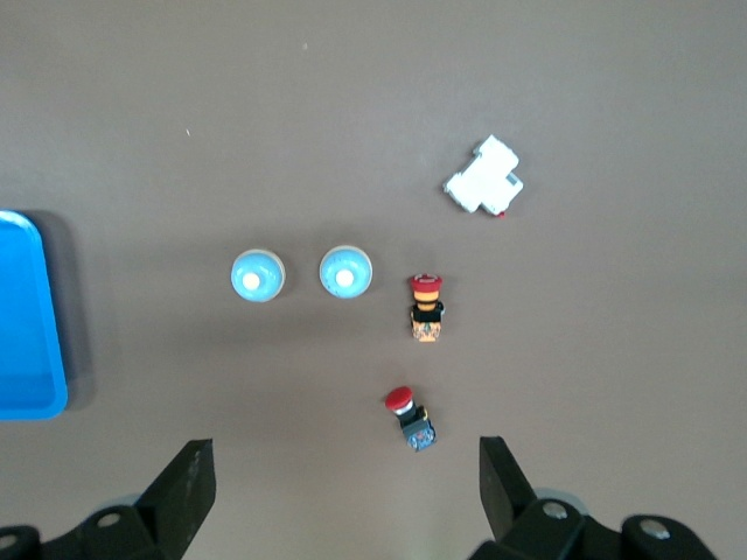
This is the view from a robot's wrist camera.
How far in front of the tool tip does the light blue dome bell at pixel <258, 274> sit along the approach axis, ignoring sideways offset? 359mm
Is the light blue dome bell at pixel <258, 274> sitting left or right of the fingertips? left
